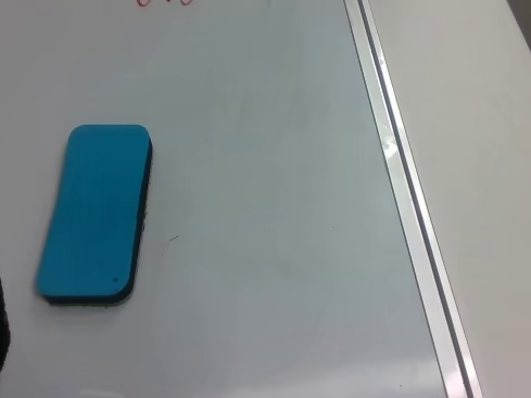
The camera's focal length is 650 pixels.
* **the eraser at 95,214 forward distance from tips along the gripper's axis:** 0.260 metres
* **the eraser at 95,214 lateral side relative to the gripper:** left
